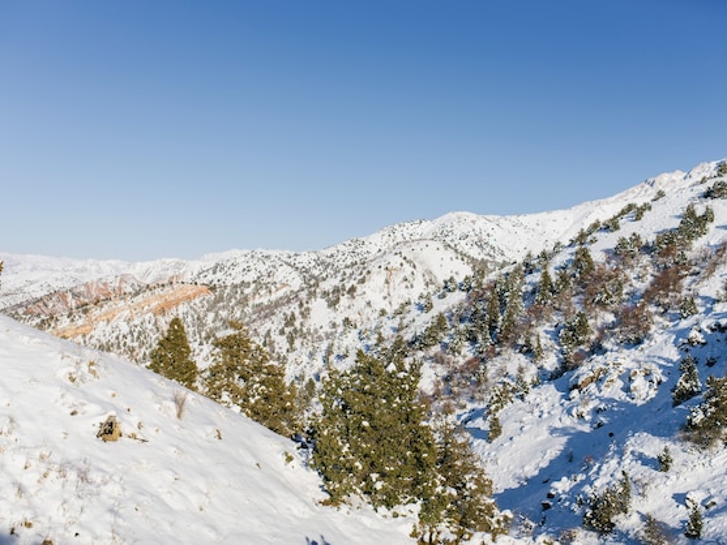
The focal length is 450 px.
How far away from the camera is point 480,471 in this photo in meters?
21.8

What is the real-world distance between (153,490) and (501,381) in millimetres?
46202

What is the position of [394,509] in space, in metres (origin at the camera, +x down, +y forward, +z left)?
(9.01, 16.98, -1.19)

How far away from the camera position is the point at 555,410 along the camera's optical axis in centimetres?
3853

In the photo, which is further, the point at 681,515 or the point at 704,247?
the point at 704,247

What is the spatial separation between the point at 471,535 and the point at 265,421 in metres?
19.9

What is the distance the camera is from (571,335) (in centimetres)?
5030

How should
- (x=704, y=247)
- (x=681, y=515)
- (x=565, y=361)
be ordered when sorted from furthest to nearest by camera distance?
(x=704, y=247) > (x=565, y=361) > (x=681, y=515)

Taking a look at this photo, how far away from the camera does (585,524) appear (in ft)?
76.5

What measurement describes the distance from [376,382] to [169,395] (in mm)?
8172

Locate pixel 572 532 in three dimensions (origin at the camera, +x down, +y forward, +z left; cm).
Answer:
(1354, 2320, -1085)

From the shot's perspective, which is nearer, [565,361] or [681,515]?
[681,515]

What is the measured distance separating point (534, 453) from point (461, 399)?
20.2m

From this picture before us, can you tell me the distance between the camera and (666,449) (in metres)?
24.8

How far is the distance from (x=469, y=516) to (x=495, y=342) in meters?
44.6

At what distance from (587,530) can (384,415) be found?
1415cm

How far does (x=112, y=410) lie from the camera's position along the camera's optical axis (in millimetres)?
13205

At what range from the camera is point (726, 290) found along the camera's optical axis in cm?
4497

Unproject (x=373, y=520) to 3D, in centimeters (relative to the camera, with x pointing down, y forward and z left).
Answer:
(873, 1568, -37)

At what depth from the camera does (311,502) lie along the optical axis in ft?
50.9

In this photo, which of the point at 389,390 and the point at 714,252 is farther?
the point at 714,252

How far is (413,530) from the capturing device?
16.0 m

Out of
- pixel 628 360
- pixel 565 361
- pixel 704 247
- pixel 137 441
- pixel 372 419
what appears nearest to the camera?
pixel 137 441
